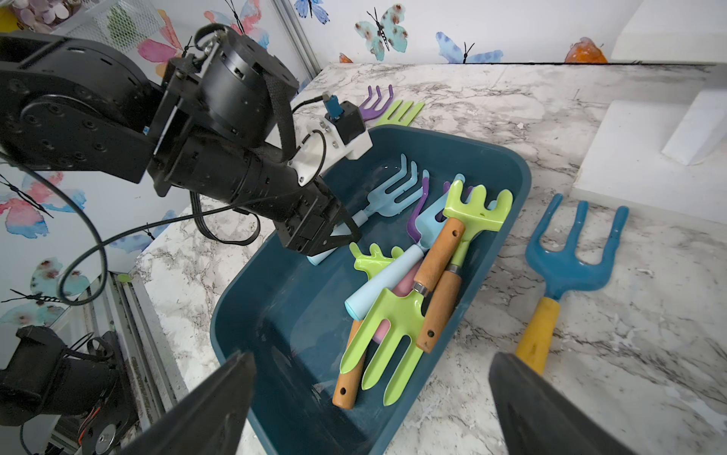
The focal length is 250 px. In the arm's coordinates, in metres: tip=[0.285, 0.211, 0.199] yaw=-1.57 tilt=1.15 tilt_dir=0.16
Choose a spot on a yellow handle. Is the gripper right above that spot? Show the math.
Yellow handle: at (539, 334)
Going straight down, the gripper lands at: (434, 411)
Error right in the image ≈ 0.102 m
Error up in the image ≈ 0.050 m
Image right, in the arm's axes = (cos(yaw), sin(yaw)) = (cos(-1.57), sin(-1.57)) = (0.001, -1.000)
Image up, in the arm's axes = (-sin(yaw), cos(yaw)) = (1.000, 0.001)
Move = error right · image right + error up · image up = 0.102 · (0.001, -1.000) + 0.050 · (1.000, 0.001) = (0.050, -0.102) m
Target = tip + move = (0.285, 0.211) + (0.050, -0.102) = (0.335, 0.109) m
Distance to move = √(0.050² + (-0.102)²) = 0.114 m
Lined up (within 0.02 m)? 0.114 ≥ 0.02, so no
